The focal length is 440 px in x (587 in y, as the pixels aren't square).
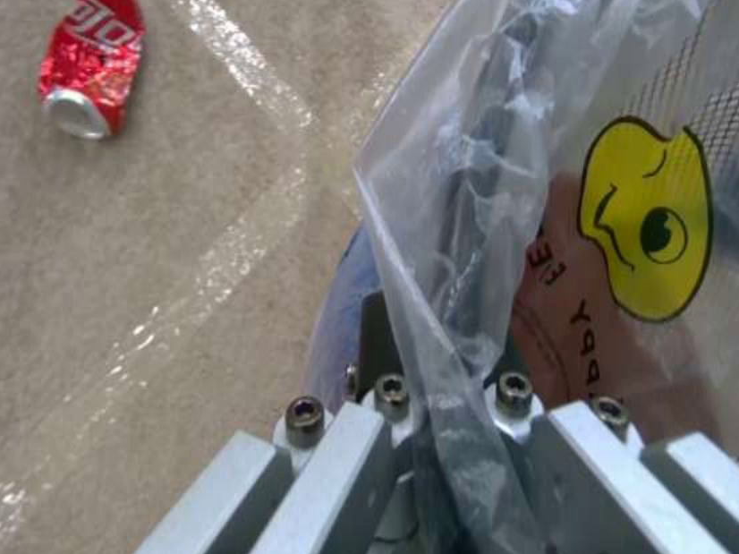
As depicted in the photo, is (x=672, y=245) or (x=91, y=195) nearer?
(x=672, y=245)

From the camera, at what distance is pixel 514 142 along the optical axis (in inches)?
4.34

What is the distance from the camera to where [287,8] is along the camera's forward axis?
0.543 meters

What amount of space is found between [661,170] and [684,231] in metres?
0.023

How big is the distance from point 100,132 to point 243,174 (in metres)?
0.137

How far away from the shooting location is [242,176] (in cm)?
46.3

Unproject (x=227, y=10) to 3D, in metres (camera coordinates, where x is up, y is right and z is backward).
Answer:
(0.237, -0.168, -0.526)

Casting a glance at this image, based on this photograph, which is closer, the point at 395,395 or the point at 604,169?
the point at 395,395

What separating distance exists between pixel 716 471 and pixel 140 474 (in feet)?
1.299

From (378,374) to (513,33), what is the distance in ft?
0.246

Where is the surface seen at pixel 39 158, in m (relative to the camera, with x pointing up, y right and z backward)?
(0.085, -0.317, -0.430)

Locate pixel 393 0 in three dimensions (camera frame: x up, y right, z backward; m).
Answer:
(0.275, 0.032, -0.582)

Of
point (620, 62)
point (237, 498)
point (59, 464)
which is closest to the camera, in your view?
point (237, 498)

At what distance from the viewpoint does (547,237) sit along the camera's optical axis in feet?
0.616

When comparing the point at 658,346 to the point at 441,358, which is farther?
the point at 658,346

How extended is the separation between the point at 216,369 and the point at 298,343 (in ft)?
0.245

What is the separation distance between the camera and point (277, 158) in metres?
0.477

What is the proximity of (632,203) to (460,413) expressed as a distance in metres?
0.133

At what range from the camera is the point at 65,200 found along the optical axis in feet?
1.384

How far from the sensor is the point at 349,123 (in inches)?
20.03

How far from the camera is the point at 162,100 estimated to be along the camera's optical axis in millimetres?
474

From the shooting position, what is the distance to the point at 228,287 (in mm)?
425

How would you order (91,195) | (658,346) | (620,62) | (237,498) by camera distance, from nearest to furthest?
(237,498) → (620,62) → (658,346) → (91,195)
